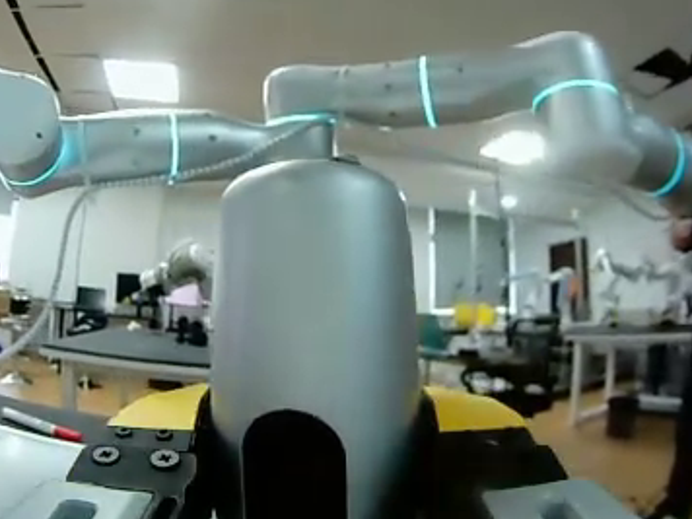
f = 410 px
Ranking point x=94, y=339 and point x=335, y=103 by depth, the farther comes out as point x=94, y=339.
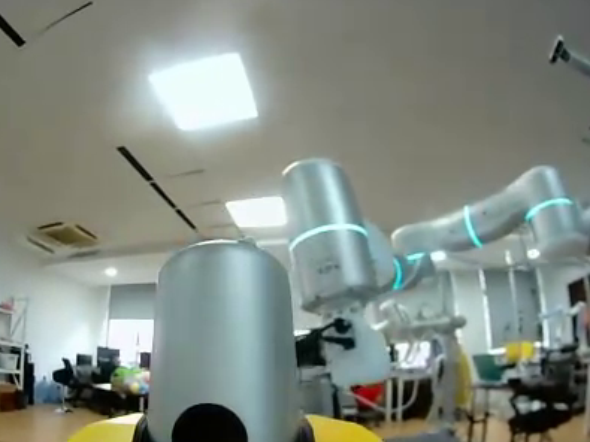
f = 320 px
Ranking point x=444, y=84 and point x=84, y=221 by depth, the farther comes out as point x=84, y=221.
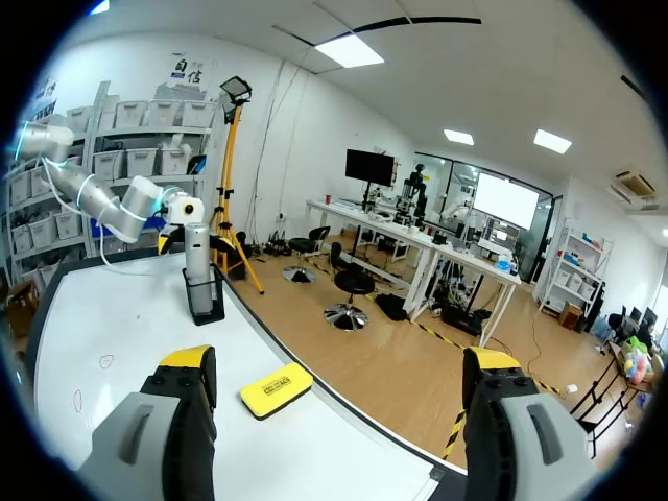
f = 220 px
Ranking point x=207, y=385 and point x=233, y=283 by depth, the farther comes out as point x=233, y=283.
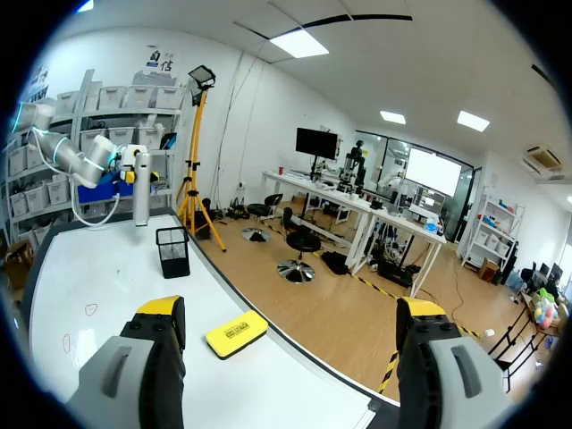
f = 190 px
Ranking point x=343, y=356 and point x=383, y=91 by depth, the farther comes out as point x=383, y=91.
